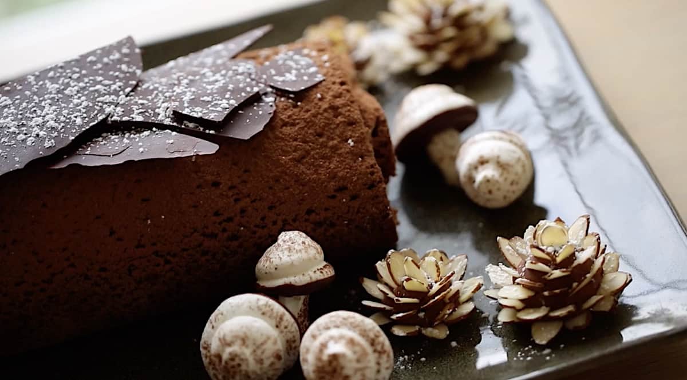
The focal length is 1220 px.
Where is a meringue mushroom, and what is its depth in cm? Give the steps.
Location: (294, 272)
Edge pixels: (289, 231), (301, 331)
Apparent size = √((301 − 289)² + (331 − 231)²) = 101 px
Actual size ≈ 3.9 cm
Depth = focal length × actual size / apparent size = 1220 × 3.9 / 101 = 47.1 cm
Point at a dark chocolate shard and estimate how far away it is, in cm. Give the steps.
Location: (136, 147)
Edge pixels: (51, 167), (217, 144)
Apparent size = √((217 − 51)² + (167 − 144)²) = 168 px
Actual size ≈ 6.6 cm
Depth = focal length × actual size / apparent size = 1220 × 6.6 / 168 = 47.9 cm
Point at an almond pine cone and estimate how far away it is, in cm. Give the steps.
Location: (556, 278)
Edge pixels: (484, 293), (619, 263)
Apparent size = √((619 − 484)² + (293 − 263)²) = 138 px
Actual size ≈ 5.2 cm
Depth = focal length × actual size / apparent size = 1220 × 5.2 / 138 = 46.0 cm
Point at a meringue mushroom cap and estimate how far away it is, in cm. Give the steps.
Location: (429, 119)
Edge pixels: (393, 143), (464, 95)
Apparent size = √((464 − 393)² + (143 − 95)²) = 86 px
Actual size ≈ 3.9 cm
Depth = focal length × actual size / apparent size = 1220 × 3.9 / 86 = 55.3 cm
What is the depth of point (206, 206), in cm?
49.4
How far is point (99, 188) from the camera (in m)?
0.487
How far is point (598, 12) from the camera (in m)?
0.665
